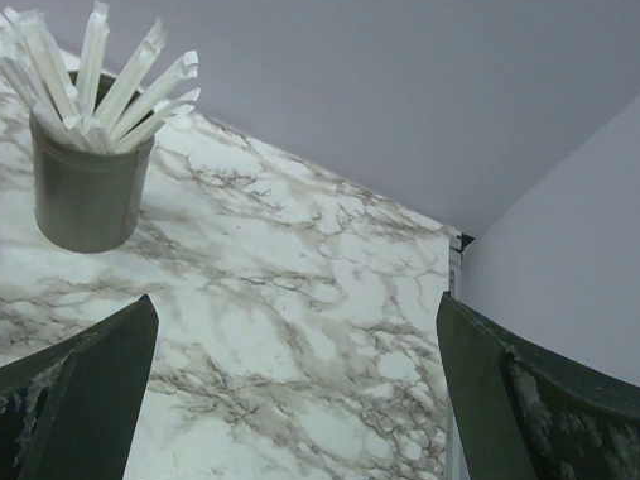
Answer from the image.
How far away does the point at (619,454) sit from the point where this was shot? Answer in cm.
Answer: 6.1 cm
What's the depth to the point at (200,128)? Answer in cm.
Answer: 70.0 cm
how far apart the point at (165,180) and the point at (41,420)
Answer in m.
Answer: 0.569 m
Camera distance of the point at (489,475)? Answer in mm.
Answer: 106 mm
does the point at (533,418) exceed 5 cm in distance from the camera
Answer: Yes
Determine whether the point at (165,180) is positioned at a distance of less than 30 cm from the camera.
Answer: No
